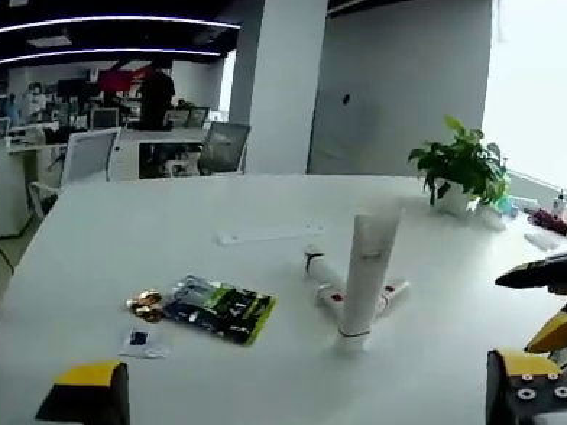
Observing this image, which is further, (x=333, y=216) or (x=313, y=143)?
(x=313, y=143)

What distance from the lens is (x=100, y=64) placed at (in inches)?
185.01

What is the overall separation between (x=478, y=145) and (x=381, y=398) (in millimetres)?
1028

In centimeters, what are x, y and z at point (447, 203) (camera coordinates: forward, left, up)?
(100.7, -60.1, 3.7)

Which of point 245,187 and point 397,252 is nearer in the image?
point 397,252

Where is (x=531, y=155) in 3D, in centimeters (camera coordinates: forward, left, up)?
(181.4, -196.6, 47.5)

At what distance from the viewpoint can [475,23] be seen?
2013 mm

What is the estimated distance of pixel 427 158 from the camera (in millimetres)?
1073

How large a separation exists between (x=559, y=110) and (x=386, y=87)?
6.311 feet

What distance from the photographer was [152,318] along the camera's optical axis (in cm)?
38.2

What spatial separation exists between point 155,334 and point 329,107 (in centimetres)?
406.4

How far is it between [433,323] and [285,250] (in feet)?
1.070

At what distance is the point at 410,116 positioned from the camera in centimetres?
285.2

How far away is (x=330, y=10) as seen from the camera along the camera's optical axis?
3822 mm

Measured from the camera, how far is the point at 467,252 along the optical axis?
27.66 inches

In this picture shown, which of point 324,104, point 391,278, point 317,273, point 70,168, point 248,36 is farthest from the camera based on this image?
point 324,104

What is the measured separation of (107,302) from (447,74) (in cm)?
306.8

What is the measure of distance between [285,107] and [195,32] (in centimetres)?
393.2

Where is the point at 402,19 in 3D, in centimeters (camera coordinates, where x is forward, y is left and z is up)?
(276.3, -130.0, 220.7)

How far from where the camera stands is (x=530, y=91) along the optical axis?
1725 mm

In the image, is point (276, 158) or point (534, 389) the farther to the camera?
point (276, 158)

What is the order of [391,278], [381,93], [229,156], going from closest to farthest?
[391,278]
[229,156]
[381,93]

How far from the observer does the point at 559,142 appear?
1572 mm
